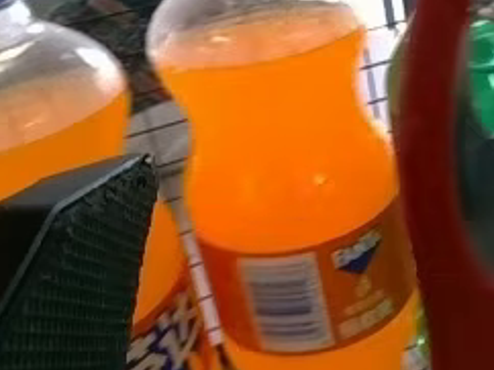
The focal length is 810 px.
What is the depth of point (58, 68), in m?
0.19
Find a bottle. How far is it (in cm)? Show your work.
Pixel: (348, 287)
Edge pixels: (189, 162), (369, 117)
Apparent span = √((369 − 189)² + (162 − 117)²) = 186 px
True span ≈ 5.2 cm
Distance = focal length × true span / apparent span = 810 × 5.2 / 186 = 22.6 cm
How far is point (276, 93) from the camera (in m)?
0.21
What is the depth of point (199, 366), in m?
0.23
